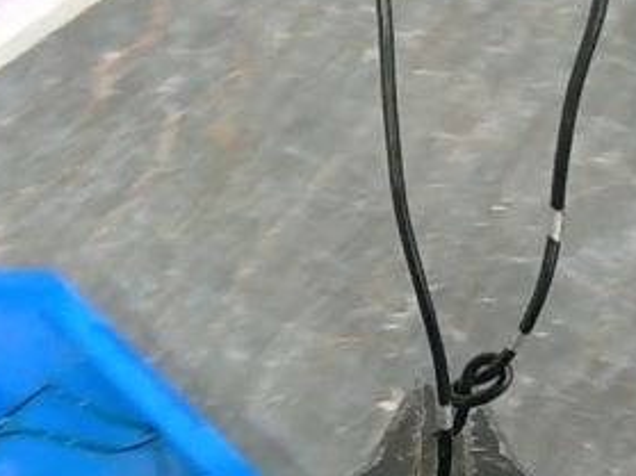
What distance separates the point at column 377, row 422 from the camera?
437 mm

How far away does the point at column 345, row 224 sit from the point where this was shot?
494 mm

What is the depth value of the point at column 311, row 224?
498 mm

How far from the point at column 265, row 167 is the point at column 377, row 422?
166 mm

